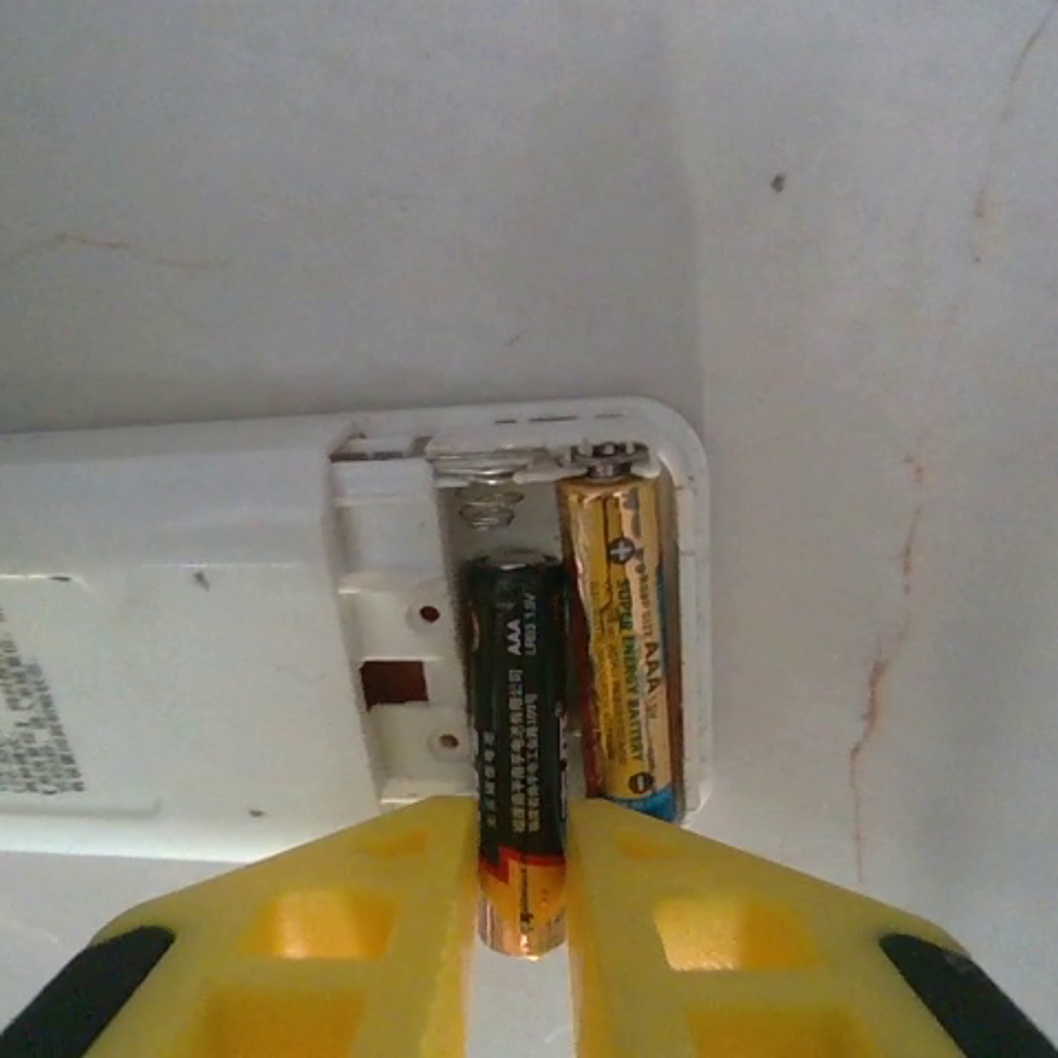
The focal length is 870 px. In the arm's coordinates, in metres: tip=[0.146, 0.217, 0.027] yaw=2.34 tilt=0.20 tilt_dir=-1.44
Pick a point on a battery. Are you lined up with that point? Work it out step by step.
Battery: at (512, 594)
Going straight down, the gripper lands at: (523, 838)
Error right in the image ≈ -0.001 m
Error up in the image ≈ 0.029 m
Image right, in the arm's axes = (cos(yaw), sin(yaw)) = (cos(2.34), sin(2.34)) = (-0.696, 0.718)
Image up, in the arm's axes = (-sin(yaw), cos(yaw)) = (-0.718, -0.696)
Move = error right * image right + error up * image up = -0.001 * (-0.696, 0.718) + 0.029 * (-0.718, -0.696) = (-0.020, -0.021) m
New position = tip + move = (0.146, 0.217) + (-0.020, -0.021) = (0.126, 0.196) m
Length of the move = sqrt((-0.020)^2 + (-0.021)^2) = 0.029 m
Lined up (within 0.02 m)? 0.029 >= 0.02, so no
